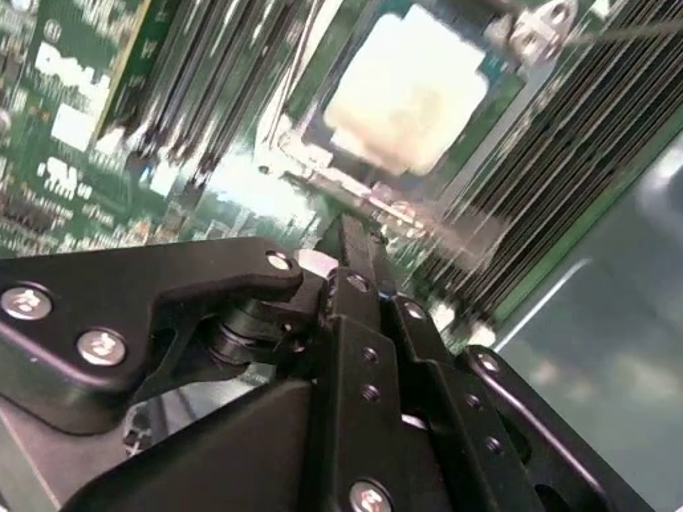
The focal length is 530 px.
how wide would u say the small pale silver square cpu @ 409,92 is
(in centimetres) 4.3 cm.
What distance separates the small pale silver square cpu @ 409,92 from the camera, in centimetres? 17.3 cm.
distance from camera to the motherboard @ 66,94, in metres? 0.184 m.
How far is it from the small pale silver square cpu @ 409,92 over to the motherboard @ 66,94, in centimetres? 11.9 cm.
